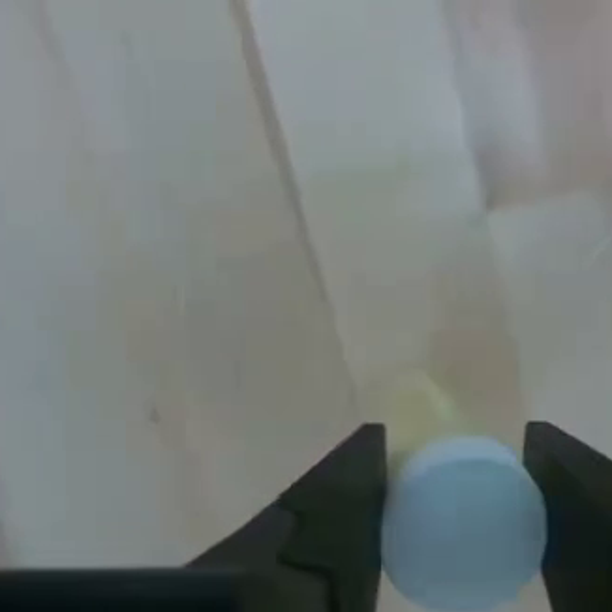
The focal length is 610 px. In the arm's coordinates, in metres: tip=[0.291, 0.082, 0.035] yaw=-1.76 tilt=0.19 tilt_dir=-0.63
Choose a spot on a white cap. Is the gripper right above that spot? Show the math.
White cap: pixel (464, 522)
Where the gripper would land: (456, 444)
Gap right in the picture ≈ -0.002 m
Gap up in the picture ≈ -0.004 m
Picture right, in the arm's axes = (cos(yaw), sin(yaw)) = (cos(-1.76), sin(-1.76)) = (-0.188, -0.982)
Picture up, in the arm's axes = (-sin(yaw), cos(yaw)) = (0.982, -0.188)
Move = gap right · picture right + gap up · picture up = -0.002 · (-0.188, -0.982) + (-0.004) · (0.982, -0.188) = (-0.004, 0.003) m
Goal = tip + move = (0.291, 0.082) + (-0.004, 0.003) = (0.287, 0.085) m
Length of the move = √((-0.004)² + 0.003²) = 0.005 m
Lined up (within 0.02 m)? 0.005 < 0.02, so yes
